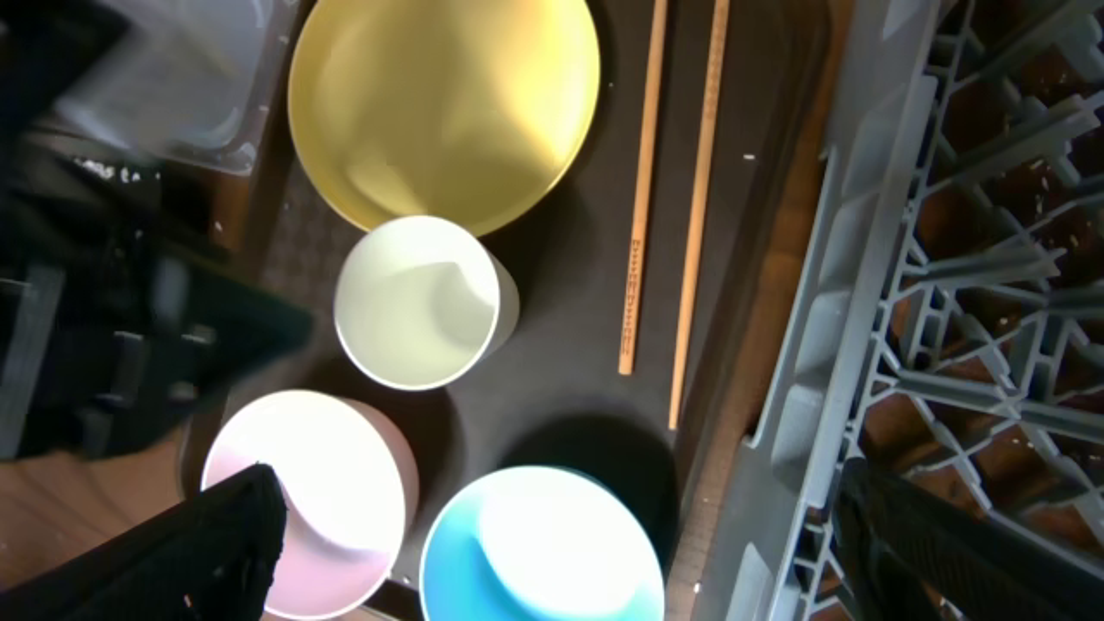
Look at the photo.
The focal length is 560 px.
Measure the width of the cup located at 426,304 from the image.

7.8 centimetres.

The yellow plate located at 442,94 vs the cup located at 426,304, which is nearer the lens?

The cup.

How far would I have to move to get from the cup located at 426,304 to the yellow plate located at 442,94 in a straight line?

14.6 centimetres.

